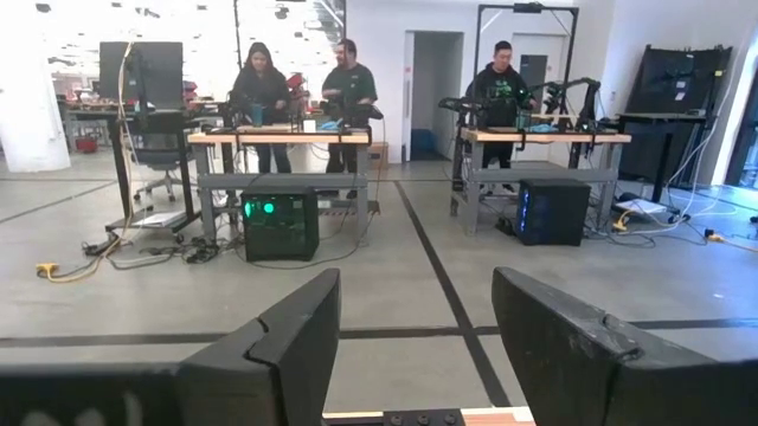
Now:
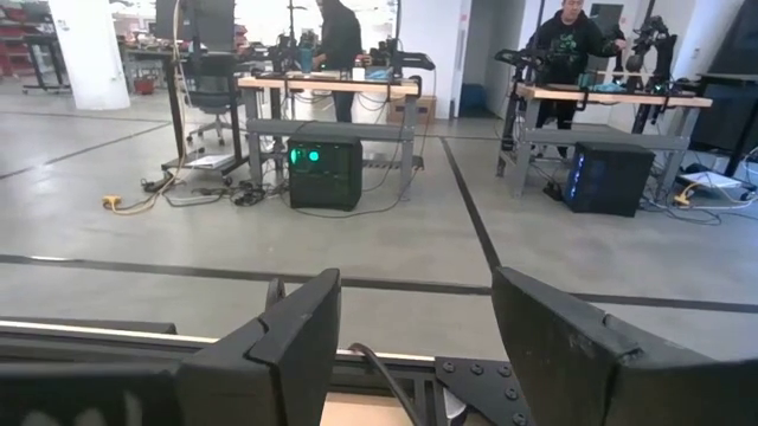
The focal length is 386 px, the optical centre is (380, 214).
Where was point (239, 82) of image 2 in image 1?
[189, 138]
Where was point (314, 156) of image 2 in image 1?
[269, 208]
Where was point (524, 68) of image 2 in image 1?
[466, 113]
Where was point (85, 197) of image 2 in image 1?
[17, 266]
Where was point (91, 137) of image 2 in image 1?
[25, 201]
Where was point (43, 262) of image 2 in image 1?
out of view
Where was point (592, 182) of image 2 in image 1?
[539, 216]
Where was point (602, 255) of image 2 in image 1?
[555, 284]
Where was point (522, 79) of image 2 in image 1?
[466, 124]
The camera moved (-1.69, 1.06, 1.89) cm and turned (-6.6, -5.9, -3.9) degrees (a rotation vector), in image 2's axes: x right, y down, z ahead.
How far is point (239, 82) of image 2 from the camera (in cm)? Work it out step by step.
Match in image 1: (189, 138)
Lens distortion: small
Corrected for the turn = (189, 138) rotated by (6.6, 5.9, 3.9) degrees = (238, 83)
Shift in x = 238 − 239 = -1 px, too small to triangulate
Depth by eye ≈ 264.1 cm
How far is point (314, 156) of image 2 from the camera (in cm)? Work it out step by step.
Match in image 1: (269, 208)
Lens distortion: small
Corrected for the turn = (269, 208) rotated by (6.6, 5.9, 3.9) degrees = (312, 158)
Shift in x = 312 − 314 = -2 px, too small to triangulate
Depth by eye ≈ 265.1 cm
